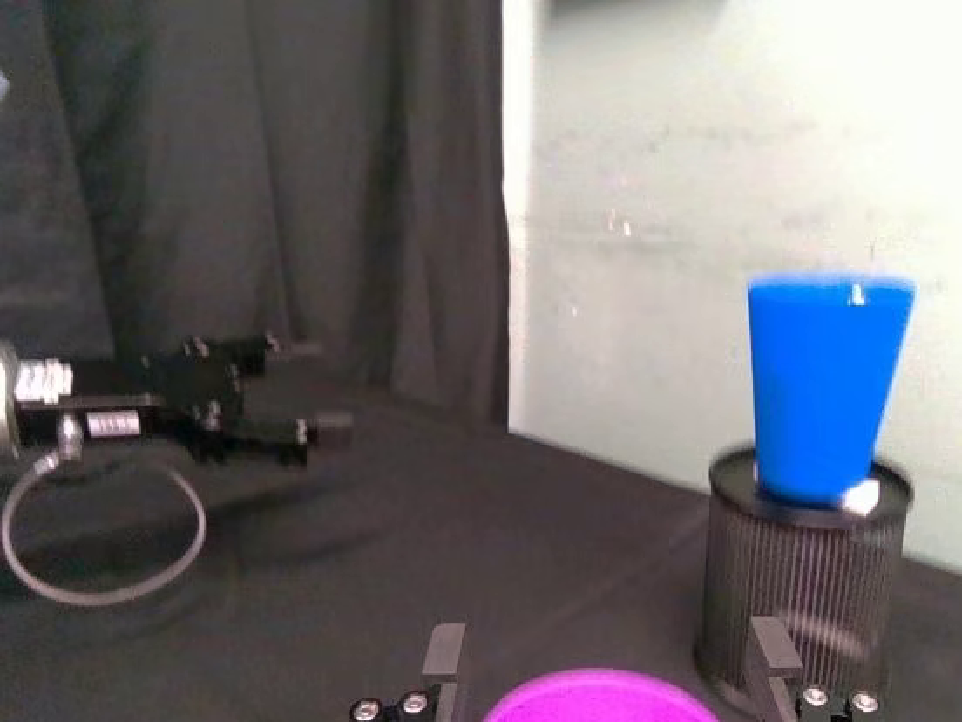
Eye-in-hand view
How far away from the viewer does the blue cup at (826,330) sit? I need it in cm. 24.5 cm from the camera.
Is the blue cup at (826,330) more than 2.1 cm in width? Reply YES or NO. YES
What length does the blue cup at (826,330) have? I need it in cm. I make the blue cup at (826,330) about 10.0 cm.
